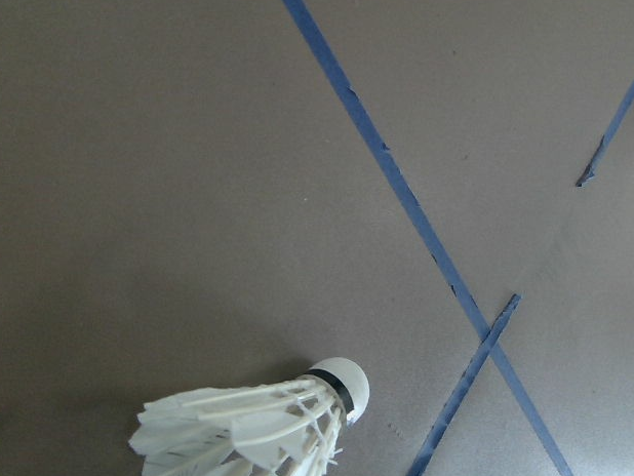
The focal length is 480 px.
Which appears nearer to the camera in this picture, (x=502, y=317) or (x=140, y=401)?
(x=140, y=401)

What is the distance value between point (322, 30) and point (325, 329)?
13.5cm

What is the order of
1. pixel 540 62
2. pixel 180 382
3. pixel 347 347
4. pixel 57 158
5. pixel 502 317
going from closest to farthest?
pixel 57 158 < pixel 180 382 < pixel 347 347 < pixel 502 317 < pixel 540 62

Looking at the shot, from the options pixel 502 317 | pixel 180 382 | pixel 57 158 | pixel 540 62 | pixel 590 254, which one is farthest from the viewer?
pixel 590 254

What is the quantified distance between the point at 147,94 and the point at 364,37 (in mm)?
115

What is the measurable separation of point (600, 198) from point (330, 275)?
284 millimetres

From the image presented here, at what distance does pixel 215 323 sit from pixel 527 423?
240mm

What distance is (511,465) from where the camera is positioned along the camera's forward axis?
30.4 cm

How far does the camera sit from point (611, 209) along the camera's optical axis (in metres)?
0.403

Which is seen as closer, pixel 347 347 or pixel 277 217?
pixel 277 217

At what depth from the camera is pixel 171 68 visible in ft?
0.578

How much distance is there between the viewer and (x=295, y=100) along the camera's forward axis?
8.25 inches

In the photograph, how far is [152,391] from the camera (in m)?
0.168

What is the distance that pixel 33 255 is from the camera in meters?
0.147

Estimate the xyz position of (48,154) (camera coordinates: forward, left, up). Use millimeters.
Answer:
(151, 84, 26)

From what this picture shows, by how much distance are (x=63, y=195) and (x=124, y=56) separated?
0.052m

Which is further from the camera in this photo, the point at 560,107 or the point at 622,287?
the point at 622,287

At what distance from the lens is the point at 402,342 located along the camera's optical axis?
24.6cm

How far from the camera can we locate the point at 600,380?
38.5cm

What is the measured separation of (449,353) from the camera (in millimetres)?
269

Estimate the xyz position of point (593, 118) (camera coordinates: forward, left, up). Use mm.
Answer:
(386, -219, 95)

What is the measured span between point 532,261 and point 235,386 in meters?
0.228

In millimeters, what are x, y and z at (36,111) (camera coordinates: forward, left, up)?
(149, 86, 39)
